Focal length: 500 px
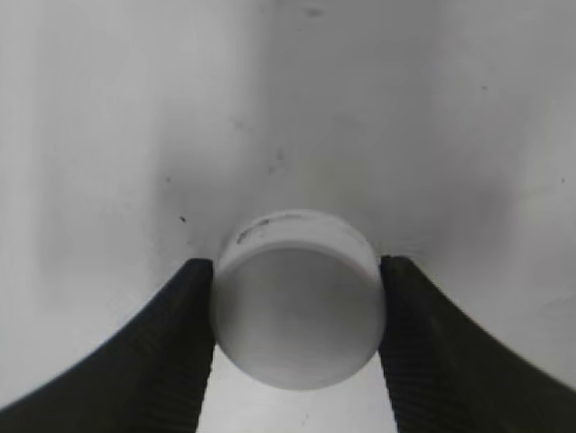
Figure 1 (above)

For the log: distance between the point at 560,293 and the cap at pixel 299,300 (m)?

0.067 metres

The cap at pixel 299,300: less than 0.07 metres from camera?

No

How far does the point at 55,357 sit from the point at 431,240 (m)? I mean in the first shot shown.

0.102 metres

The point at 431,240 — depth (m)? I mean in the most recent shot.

0.122 metres

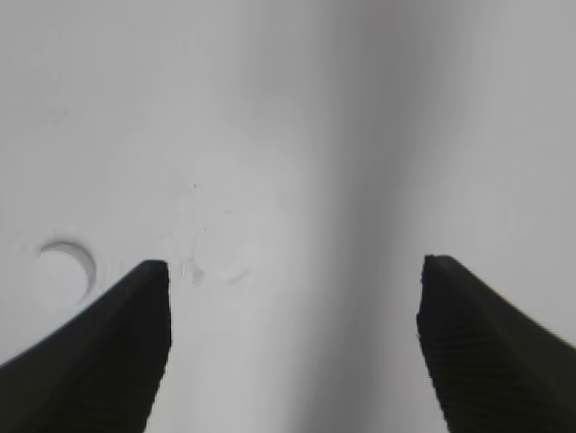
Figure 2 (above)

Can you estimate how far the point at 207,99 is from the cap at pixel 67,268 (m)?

0.139 metres

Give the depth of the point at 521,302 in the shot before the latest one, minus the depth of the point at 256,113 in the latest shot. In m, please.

-0.169 metres

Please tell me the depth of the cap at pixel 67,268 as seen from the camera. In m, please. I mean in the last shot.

0.322 metres

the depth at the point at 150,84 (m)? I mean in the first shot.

0.116 metres

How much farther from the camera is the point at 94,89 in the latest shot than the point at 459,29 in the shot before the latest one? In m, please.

0.186 metres

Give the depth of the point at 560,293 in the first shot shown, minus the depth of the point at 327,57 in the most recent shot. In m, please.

-0.160 metres

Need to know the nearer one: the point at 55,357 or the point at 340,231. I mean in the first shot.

The point at 340,231

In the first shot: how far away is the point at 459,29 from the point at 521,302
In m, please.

0.068 metres

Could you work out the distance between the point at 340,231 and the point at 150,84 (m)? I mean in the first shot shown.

0.056 metres

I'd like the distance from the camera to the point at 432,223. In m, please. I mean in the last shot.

0.304 metres

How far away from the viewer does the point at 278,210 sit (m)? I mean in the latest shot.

0.307 metres

